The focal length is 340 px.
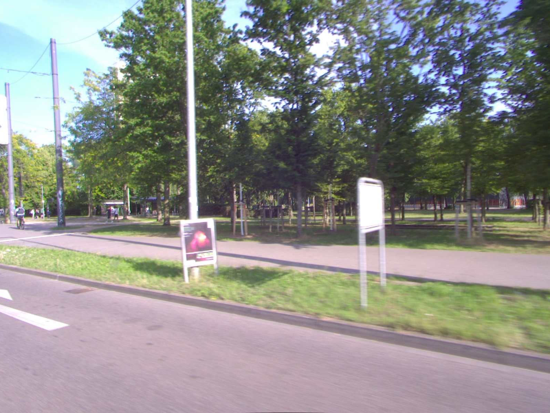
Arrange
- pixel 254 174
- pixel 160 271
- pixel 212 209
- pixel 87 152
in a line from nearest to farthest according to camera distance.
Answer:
pixel 160 271
pixel 254 174
pixel 87 152
pixel 212 209

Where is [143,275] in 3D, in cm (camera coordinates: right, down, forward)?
(-285, 145, 740)

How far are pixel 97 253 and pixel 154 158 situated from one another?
18.9 ft

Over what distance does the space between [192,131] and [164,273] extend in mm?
3094

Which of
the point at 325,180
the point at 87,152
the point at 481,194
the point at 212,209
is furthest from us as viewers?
the point at 212,209

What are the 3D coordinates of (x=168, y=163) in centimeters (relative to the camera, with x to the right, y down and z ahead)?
(-516, -202, 1663)

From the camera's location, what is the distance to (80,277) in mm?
7798

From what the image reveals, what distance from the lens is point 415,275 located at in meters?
6.32

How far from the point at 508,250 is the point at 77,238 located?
56.4 ft

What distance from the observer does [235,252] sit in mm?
9869

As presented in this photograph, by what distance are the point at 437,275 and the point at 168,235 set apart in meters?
12.9

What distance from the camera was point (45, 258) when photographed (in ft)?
34.2

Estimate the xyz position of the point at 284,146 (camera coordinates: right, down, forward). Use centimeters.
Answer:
(37, -212, 1248)

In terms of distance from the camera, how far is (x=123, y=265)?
8496mm

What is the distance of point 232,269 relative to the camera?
720cm

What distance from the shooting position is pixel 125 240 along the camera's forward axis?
14642mm

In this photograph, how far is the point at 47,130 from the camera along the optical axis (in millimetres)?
26000

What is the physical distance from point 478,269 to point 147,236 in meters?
13.9

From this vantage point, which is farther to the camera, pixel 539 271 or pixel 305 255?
pixel 305 255

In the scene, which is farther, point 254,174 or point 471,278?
point 254,174

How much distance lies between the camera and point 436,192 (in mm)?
22283

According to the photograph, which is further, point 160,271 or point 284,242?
point 284,242

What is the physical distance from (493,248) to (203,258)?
25.3 feet
